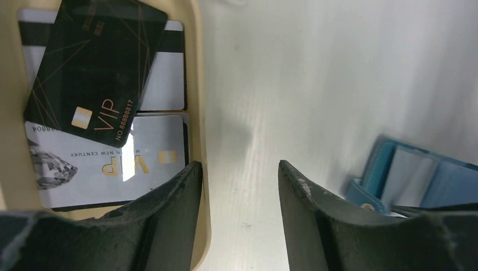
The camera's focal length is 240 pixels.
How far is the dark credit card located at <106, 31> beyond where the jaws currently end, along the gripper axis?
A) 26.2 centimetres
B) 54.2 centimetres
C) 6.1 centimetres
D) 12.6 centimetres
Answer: C) 6.1 centimetres
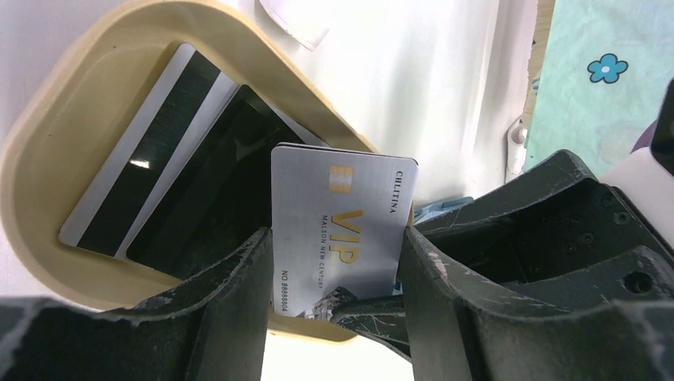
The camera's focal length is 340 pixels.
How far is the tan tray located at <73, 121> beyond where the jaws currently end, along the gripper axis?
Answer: 1.2 centimetres
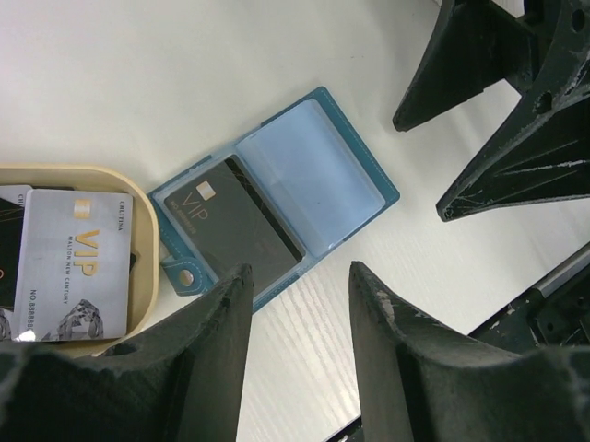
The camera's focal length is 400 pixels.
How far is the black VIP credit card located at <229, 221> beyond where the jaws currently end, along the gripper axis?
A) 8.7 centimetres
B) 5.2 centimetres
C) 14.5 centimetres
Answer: A) 8.7 centimetres
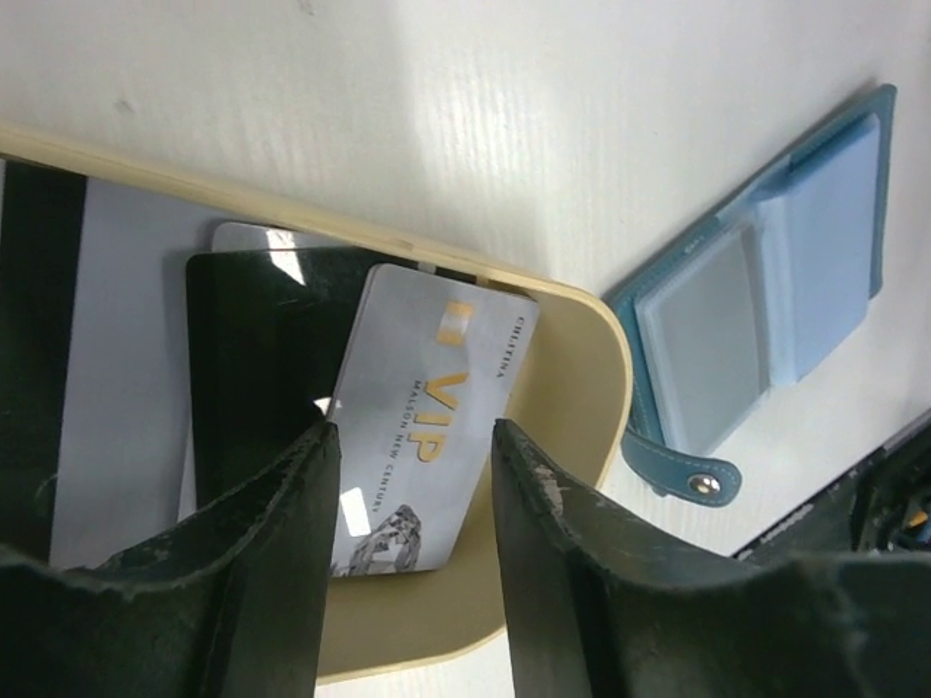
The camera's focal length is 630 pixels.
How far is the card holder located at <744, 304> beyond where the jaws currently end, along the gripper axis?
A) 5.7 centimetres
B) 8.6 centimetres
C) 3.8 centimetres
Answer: B) 8.6 centimetres
